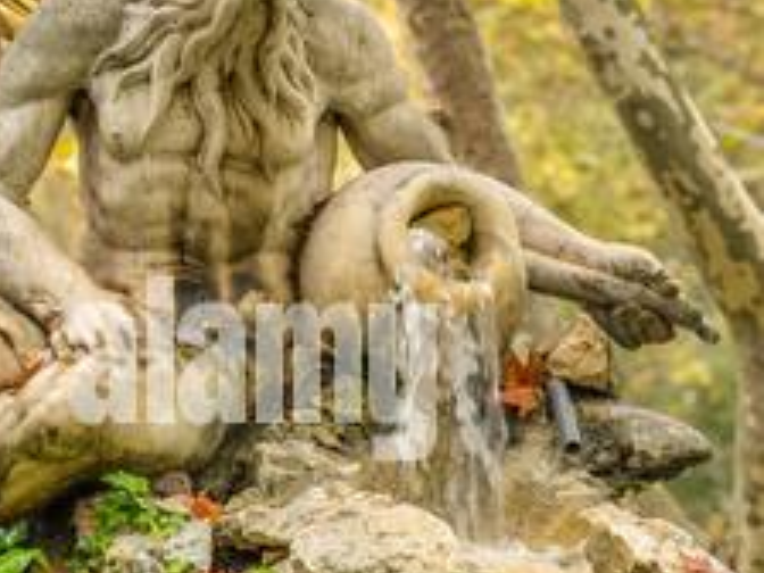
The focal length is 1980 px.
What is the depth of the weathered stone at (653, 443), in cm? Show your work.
Edges: (581, 441), (712, 456)
Real span: about 35.0 cm
Span in pixels = sqrt((712 - 581)^2 + (456 - 441)^2) = 132 px
Depth = focal length * real span / span in pixels = 1980 * 35.0 / 132 = 525.0 cm
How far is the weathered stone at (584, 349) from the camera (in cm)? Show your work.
Edges: (582, 313), (582, 390)
Real span: about 21.0 cm
Span in pixels = 390 - 313 = 77 px
Depth = focal length * real span / span in pixels = 1980 * 21.0 / 77 = 540.0 cm
